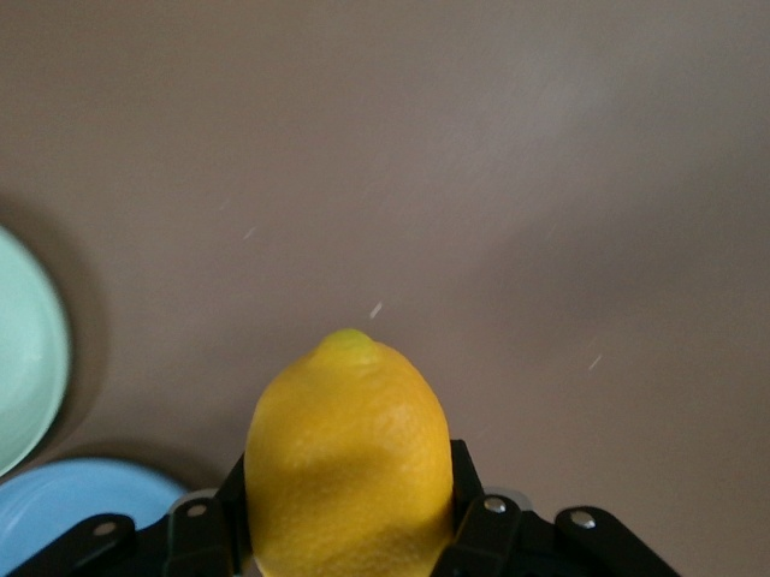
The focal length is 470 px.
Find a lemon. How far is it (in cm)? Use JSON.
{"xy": [349, 453], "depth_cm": 10.8}
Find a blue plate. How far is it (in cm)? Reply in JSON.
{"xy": [60, 493], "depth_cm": 31.1}
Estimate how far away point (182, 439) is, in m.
0.33
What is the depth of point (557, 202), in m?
0.32
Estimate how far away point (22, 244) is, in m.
0.32
